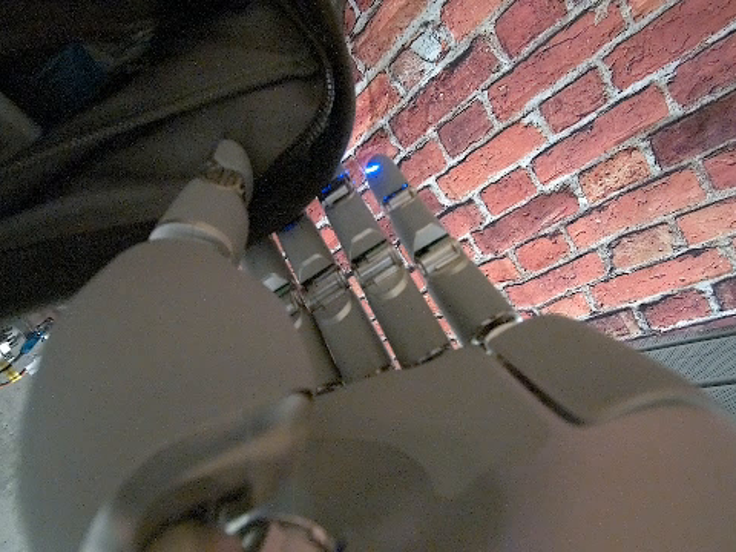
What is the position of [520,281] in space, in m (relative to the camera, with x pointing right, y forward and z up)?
(0.312, 0.748, -0.011)

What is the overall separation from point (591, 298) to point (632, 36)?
409mm

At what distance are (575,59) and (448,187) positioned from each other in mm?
246

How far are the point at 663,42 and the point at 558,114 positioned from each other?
130 millimetres

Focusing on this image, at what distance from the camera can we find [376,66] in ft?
1.992

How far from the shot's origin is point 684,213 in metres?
0.607

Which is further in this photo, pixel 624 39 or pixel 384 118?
pixel 384 118

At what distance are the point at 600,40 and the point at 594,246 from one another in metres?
0.307

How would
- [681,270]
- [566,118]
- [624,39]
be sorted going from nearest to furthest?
[624,39], [566,118], [681,270]

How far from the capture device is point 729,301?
653 mm

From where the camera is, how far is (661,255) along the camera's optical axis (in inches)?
25.56

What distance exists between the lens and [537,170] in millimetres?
635

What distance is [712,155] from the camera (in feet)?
1.837

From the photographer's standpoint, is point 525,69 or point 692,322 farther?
point 692,322

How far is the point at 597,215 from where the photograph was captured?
64.8 cm

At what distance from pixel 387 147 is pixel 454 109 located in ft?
0.433

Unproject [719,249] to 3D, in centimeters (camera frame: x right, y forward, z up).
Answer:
(56.3, 61.8, 3.9)

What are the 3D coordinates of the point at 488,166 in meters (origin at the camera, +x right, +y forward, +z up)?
(0.213, 0.649, 0.181)

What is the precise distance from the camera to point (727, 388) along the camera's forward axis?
49.64 inches

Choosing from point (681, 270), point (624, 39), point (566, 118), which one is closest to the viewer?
point (624, 39)

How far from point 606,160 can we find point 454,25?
12.42 inches

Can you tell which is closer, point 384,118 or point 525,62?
point 525,62

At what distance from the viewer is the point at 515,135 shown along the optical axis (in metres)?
0.615
